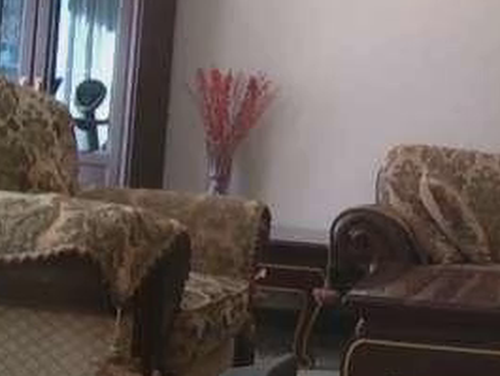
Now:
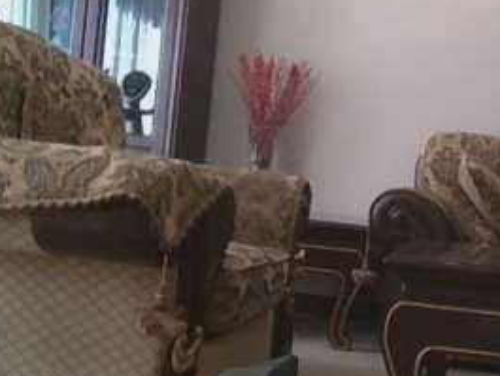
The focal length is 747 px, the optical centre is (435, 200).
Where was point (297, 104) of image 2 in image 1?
[255, 118]
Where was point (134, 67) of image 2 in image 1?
[88, 77]
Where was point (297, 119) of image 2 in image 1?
[256, 132]
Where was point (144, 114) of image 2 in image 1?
[99, 123]
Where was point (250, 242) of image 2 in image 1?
[208, 272]
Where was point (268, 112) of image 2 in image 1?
[227, 127]
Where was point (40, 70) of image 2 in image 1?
out of view
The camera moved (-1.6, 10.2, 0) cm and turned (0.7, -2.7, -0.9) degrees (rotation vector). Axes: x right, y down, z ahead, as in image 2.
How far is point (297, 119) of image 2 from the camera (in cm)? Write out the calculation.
Match in image 1: (256, 132)
Lens distortion: small
Corrected for the turn = (256, 132) rotated by (-0.7, 2.7, 0.9) degrees = (294, 139)
Shift in y = 139 - 119 = 20 px
Pixels from centre = 139 - 200 = -61 px
Depth = (focal length * move down - pixels from centre * move ahead) / shift = (747 * 10.2 - (-61) * 0) / 20 = (7619.4 - 0) / 20 = 7619.4 / 20 = 381.0 cm
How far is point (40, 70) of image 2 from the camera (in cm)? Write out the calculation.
Match in image 1: out of view, so can't triangulate
Estimated depth: about 197.7 cm
